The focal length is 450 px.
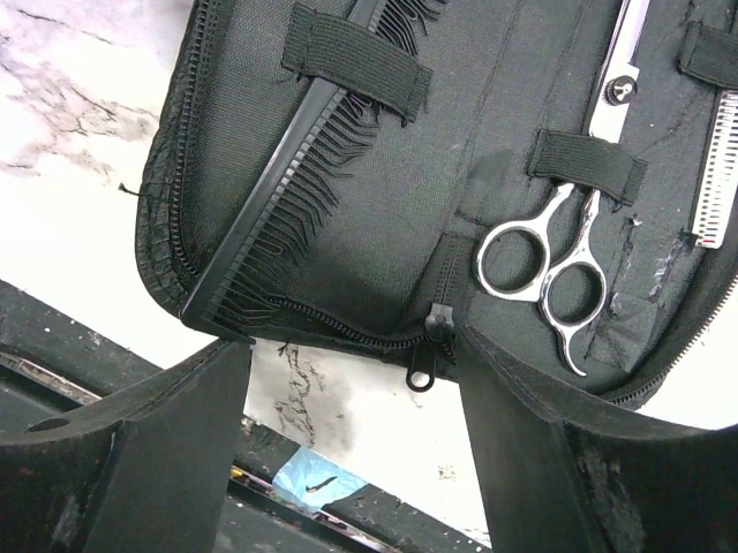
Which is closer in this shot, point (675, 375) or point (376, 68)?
point (376, 68)

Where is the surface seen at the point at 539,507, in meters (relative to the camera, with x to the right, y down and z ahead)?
(0.027, 0.037, 0.073)

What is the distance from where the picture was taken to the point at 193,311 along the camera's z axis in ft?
0.416

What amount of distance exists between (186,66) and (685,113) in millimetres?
166

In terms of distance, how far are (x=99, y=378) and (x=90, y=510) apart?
0.123 meters

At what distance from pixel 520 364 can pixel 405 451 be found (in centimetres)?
8.4

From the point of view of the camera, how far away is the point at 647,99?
15.6 cm

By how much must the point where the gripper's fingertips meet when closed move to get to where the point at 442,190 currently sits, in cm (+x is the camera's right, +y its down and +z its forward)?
(2.9, -4.9, 0.0)

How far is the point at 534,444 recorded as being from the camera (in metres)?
0.075

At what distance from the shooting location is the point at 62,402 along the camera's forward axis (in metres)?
0.160

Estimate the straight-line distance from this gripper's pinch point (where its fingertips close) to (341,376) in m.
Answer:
0.022

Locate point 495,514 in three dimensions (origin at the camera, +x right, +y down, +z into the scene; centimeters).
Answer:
(2.7, 5.2, 9.9)

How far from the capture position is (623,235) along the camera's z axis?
0.165 metres

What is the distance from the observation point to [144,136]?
141 mm

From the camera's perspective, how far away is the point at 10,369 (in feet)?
0.516

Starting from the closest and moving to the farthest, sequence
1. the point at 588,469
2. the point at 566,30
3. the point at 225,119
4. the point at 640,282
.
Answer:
the point at 588,469 → the point at 225,119 → the point at 566,30 → the point at 640,282

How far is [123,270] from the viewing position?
0.484 ft

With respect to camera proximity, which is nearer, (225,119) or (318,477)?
(225,119)

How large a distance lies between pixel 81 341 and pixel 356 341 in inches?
4.06

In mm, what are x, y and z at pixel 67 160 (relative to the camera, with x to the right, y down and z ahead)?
(-95, -37, 139)

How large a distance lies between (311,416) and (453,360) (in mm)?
56

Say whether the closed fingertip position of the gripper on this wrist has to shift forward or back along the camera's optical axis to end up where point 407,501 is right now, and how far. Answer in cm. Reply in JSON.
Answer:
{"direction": "forward", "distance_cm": 2.8}

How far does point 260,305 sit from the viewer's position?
0.139 metres

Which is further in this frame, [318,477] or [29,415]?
[318,477]

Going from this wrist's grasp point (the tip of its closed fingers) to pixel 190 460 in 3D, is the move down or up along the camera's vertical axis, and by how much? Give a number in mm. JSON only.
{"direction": "down", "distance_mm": 18}

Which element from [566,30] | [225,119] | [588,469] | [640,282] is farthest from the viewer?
[640,282]

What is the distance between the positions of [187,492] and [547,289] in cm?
12.4
